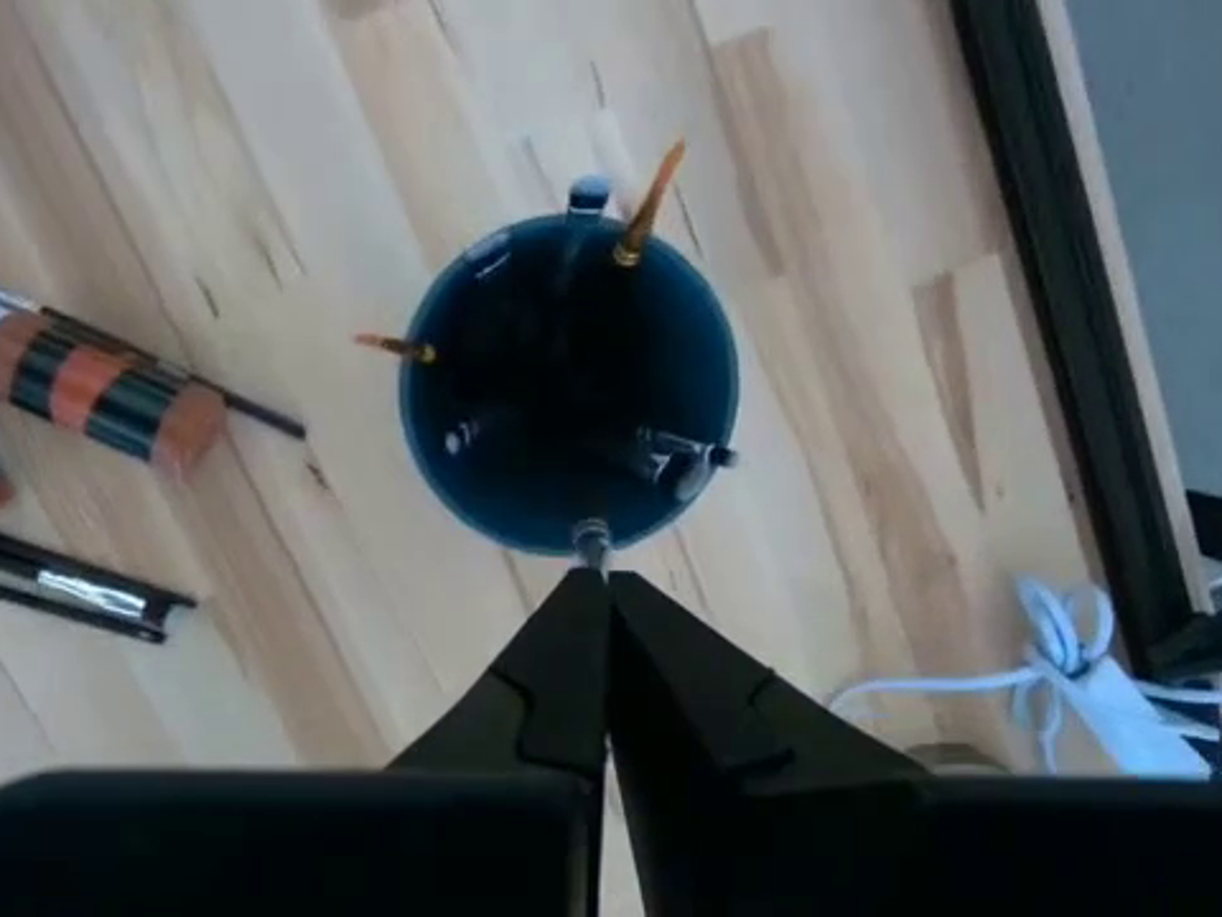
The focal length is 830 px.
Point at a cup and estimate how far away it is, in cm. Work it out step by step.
Location: (574, 385)
Edges: (400, 384), (737, 384)
Size in pixels = 737 - 400 = 337 px
Actual size ≈ 8.4 cm
Depth = focal length × actual size / size in pixels = 830 × 8.4 / 337 = 20.7 cm
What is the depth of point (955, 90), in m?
0.328
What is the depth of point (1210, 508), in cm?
39.5
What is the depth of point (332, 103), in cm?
30.5
